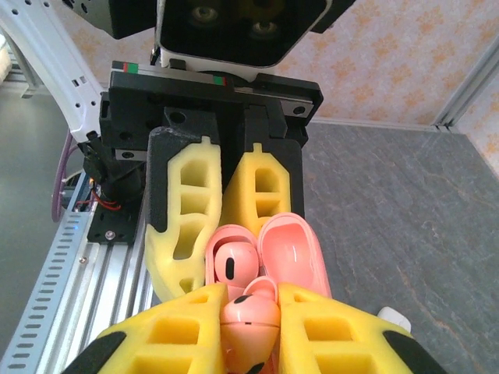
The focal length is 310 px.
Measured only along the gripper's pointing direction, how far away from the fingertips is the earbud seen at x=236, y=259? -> 0.5 in
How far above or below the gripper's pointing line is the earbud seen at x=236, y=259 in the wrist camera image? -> Up: 0.2 in
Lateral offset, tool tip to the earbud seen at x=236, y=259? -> Left: 0.2 in
